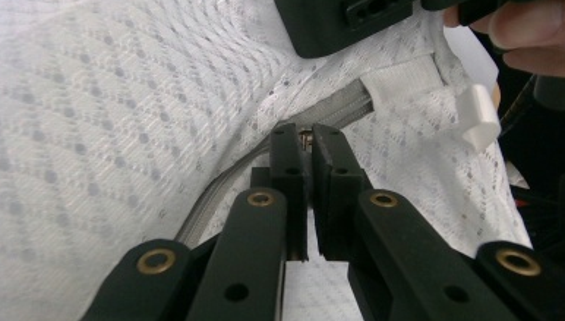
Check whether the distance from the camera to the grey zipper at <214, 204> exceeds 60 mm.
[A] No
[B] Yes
[B] Yes
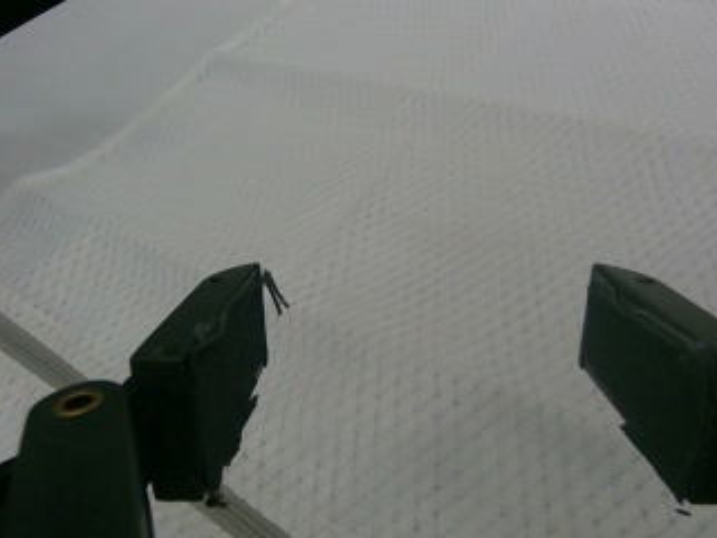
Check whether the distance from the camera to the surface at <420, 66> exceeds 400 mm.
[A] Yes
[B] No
[B] No
